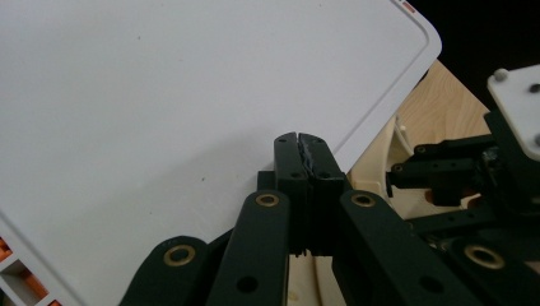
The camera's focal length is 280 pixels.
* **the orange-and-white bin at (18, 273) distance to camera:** 0.076 meters.
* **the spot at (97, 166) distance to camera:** 0.092 meters.
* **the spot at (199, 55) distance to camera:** 0.122 meters.
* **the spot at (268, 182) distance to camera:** 0.089 meters.
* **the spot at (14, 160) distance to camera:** 0.085 meters.
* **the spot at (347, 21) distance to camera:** 0.161 meters.
